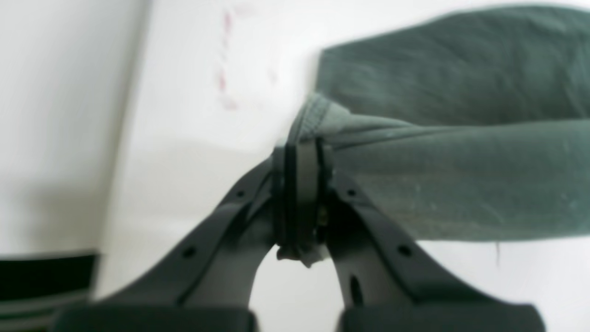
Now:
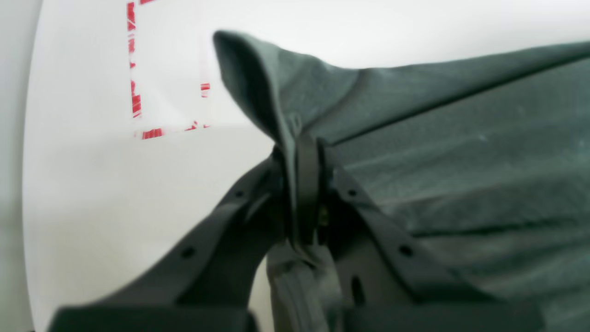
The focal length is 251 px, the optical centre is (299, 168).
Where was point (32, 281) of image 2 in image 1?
[121, 195]
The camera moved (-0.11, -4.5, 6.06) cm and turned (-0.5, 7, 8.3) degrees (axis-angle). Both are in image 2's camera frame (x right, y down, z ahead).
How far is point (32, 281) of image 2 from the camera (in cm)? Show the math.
In image 1: (121, 195)
Lens distortion: too large to triangulate
Depth: about 25.8 cm
